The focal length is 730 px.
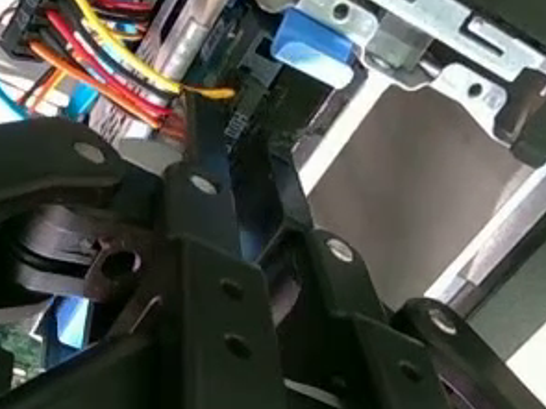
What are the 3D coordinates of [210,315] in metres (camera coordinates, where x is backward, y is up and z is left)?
(-0.086, -0.013, 0.008)

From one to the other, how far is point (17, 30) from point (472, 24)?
0.09 meters

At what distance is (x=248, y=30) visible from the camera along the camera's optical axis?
0.513 feet

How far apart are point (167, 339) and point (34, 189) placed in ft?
0.09

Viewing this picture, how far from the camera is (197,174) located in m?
0.12

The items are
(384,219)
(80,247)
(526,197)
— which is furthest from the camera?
(384,219)

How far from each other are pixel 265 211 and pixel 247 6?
47 mm

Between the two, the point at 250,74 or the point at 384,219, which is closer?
the point at 250,74

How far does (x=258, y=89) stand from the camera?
6.41 inches

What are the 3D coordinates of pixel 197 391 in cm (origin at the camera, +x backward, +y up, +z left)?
(-7.4, -1.9, 0.8)

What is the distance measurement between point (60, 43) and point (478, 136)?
117 millimetres

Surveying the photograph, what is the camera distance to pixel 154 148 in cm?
16.3

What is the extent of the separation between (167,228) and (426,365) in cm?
3.9

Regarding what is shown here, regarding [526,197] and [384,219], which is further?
[384,219]

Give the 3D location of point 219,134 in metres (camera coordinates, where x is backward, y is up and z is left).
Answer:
(-0.139, 0.013, 0.010)

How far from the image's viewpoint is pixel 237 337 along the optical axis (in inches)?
3.37

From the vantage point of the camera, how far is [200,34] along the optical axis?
0.16 m

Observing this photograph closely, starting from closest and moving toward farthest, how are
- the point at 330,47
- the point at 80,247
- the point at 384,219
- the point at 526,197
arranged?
the point at 80,247, the point at 330,47, the point at 526,197, the point at 384,219

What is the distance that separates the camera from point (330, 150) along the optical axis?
0.17m

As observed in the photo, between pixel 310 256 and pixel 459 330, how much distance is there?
2.7 cm

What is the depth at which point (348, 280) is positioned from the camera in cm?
11.9

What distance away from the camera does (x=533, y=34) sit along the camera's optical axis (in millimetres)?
143

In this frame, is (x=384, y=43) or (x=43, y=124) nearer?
(x=43, y=124)
